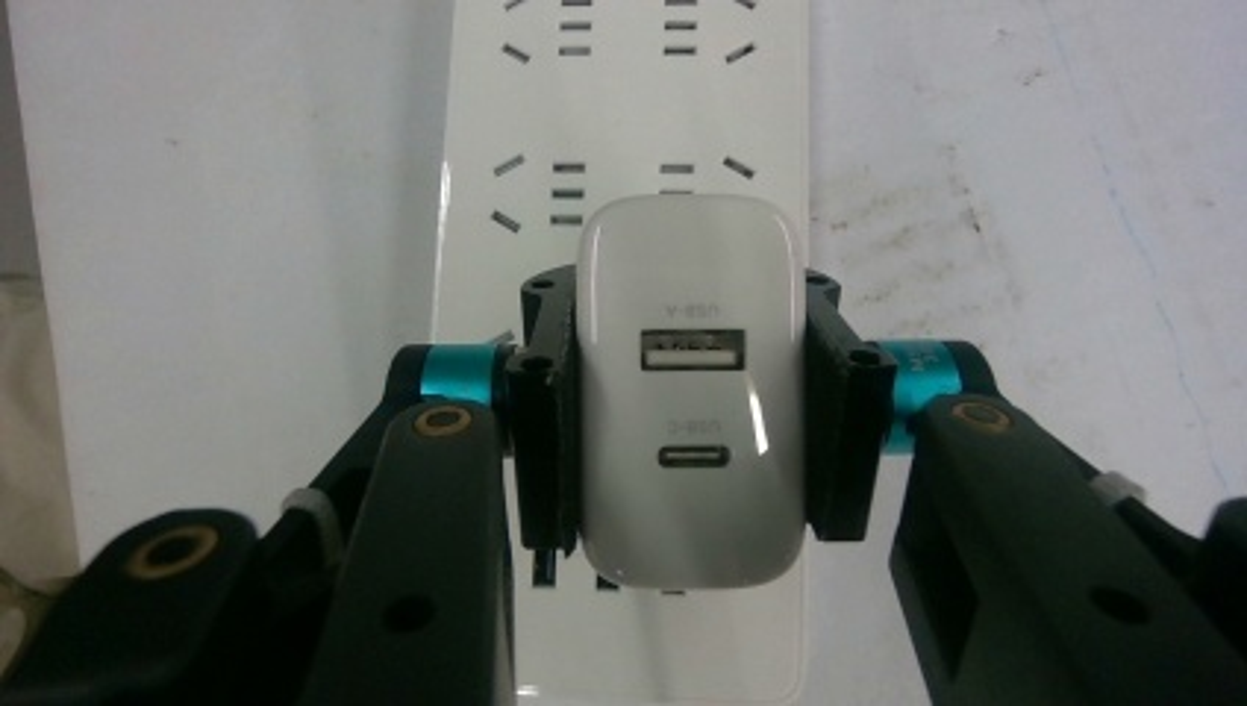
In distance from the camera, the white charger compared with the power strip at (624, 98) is closer.
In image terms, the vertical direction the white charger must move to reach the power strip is up.
